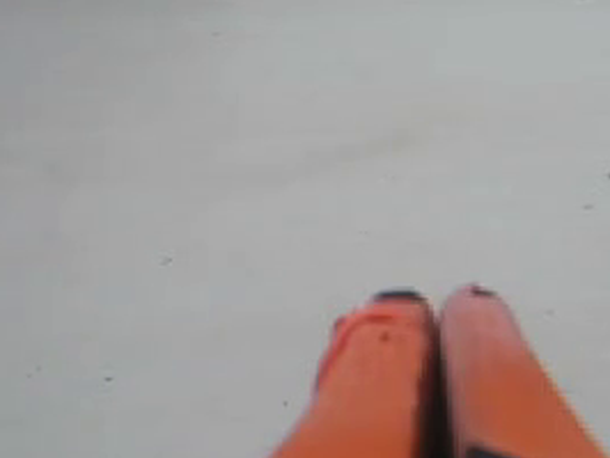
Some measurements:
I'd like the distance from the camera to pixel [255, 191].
19.4 inches
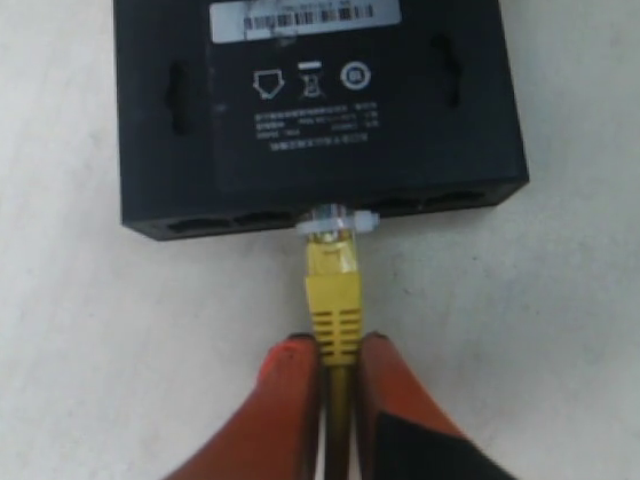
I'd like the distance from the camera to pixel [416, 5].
4.5 inches
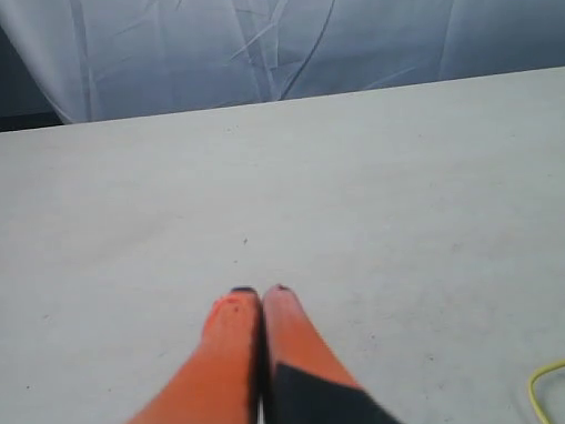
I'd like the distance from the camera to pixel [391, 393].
16.9 inches
